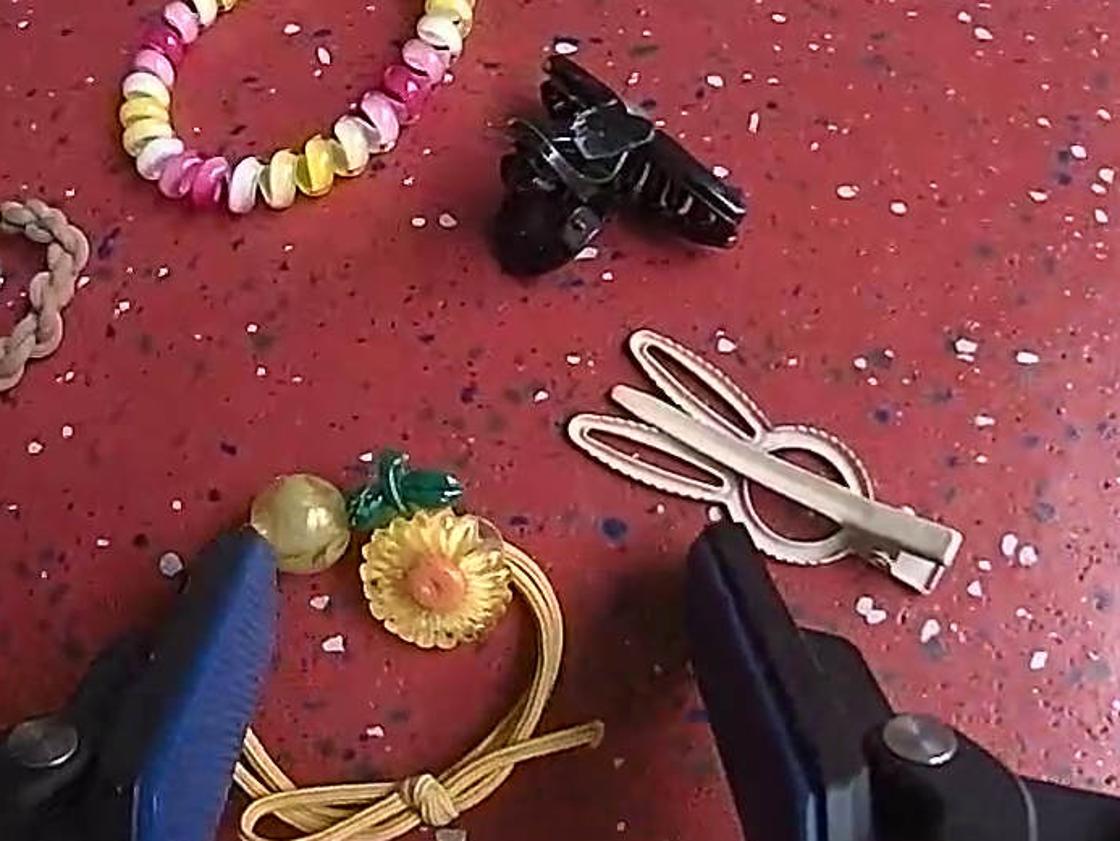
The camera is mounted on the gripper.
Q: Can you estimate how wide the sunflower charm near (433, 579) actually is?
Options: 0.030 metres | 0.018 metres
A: 0.018 metres
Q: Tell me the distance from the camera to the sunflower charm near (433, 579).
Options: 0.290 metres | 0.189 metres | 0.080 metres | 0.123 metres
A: 0.123 metres
